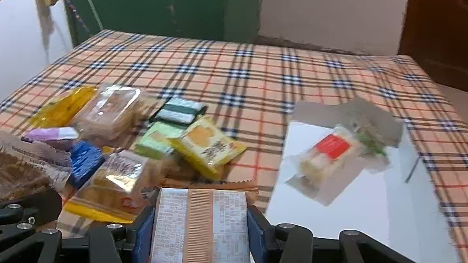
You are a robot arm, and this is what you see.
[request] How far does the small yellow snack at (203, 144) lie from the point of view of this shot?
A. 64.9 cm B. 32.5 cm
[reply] B. 32.5 cm
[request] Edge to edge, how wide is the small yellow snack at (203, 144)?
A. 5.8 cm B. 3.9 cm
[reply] A. 5.8 cm
